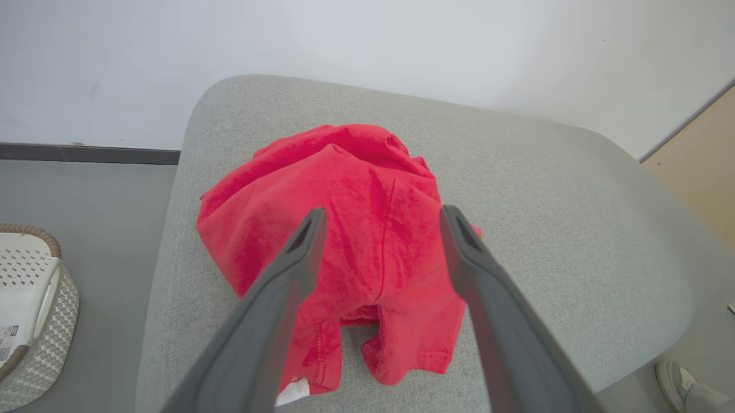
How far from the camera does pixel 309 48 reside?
20.90 inches

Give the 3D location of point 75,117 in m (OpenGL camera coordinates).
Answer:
(-0.602, 0.179, -0.565)

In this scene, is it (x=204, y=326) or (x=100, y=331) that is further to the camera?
(x=100, y=331)

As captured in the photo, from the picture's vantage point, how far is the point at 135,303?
0.448 metres

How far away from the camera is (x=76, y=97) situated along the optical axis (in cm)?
53.5

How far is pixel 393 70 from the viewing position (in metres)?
0.592

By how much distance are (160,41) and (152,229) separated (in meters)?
0.333

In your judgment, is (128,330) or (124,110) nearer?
(128,330)

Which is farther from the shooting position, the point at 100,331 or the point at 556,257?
the point at 100,331

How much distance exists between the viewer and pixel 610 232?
16.36 inches

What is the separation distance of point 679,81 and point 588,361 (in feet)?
2.888

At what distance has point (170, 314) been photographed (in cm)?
18.5

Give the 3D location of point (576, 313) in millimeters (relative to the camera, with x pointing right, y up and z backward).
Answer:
(226, -119, -304)

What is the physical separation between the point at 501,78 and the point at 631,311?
1.683 feet

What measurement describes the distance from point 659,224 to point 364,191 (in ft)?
2.067

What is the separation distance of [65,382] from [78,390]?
0.022 metres

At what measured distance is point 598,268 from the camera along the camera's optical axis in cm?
35.6

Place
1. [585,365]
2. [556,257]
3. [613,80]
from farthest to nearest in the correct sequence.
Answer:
1. [613,80]
2. [556,257]
3. [585,365]

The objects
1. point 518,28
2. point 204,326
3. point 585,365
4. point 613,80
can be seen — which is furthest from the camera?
point 613,80

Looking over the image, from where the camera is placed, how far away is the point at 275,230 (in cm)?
14.4

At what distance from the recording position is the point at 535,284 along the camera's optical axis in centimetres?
30.4

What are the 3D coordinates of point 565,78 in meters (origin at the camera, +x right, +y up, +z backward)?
(0.469, 0.297, -0.666)

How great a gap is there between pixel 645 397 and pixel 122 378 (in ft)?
3.612
